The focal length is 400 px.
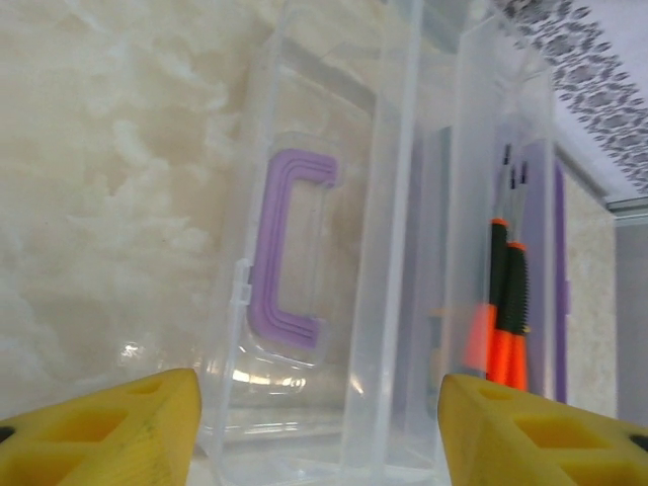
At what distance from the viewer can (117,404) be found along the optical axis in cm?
7.2

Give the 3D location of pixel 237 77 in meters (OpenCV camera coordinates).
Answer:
(-0.051, -0.107, 0.252)

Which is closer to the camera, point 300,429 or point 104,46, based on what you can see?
point 104,46

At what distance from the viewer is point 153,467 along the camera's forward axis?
70 millimetres

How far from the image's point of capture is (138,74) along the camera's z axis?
0.214 metres

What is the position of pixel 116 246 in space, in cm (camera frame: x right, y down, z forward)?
(-10.2, 0.0, 20.1)

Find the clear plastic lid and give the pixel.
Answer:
(334,203)

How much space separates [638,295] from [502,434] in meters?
0.822

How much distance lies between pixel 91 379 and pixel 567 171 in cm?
65.5

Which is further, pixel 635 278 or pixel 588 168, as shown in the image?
pixel 635 278

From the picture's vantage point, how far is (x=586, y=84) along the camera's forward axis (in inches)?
18.40

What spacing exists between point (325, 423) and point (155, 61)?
0.816 feet

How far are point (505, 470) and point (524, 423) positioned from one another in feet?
0.033

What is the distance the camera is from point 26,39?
18.4 cm

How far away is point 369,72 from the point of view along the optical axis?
328 millimetres

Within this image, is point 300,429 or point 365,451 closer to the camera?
point 365,451

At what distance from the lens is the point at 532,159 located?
225mm

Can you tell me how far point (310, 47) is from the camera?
0.291 metres
